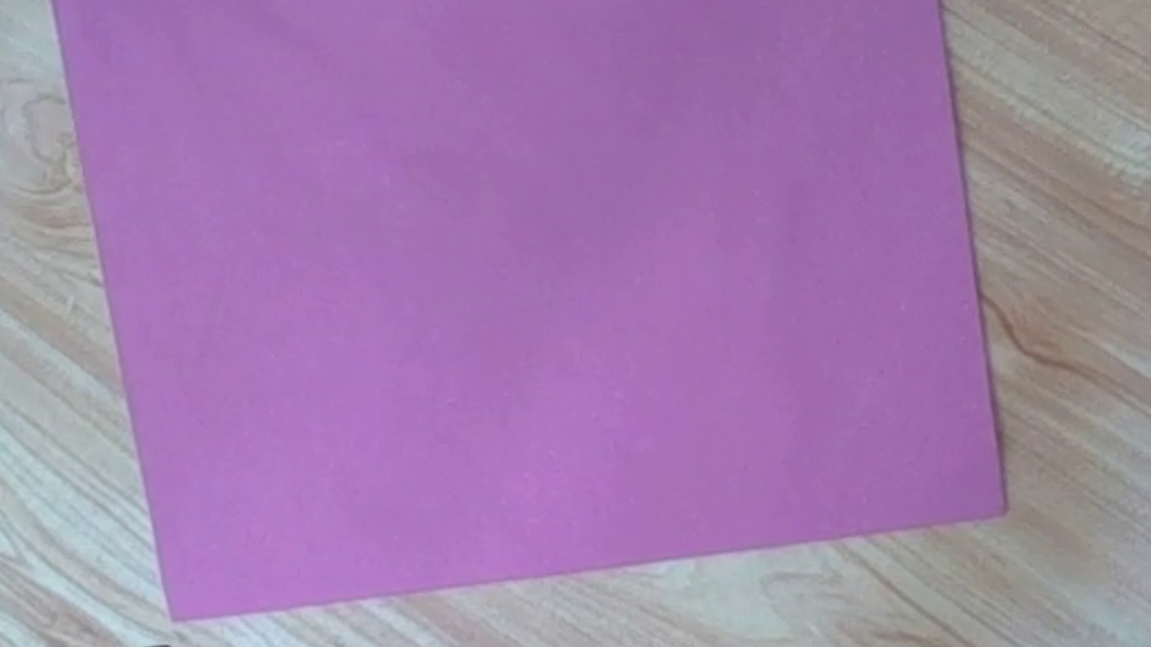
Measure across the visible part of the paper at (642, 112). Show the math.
Actual span ≈ 20.1 cm
Endpoints: (87, 187), (948, 72)
Apparent span = sqrt((948 - 87)^2 + (187 - 72)^2) = 869 px
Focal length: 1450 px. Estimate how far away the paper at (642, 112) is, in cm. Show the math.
Depth = focal length * actual span / apparent span = 1450 * 20.1 / 869 = 33.5 cm
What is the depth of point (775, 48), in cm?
30.6
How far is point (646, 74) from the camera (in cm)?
31.3
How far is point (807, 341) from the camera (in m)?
0.313
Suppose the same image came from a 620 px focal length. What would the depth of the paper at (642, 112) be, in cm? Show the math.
Depth = focal length * actual span / apparent span = 620 * 20.1 / 869 = 14.3 cm
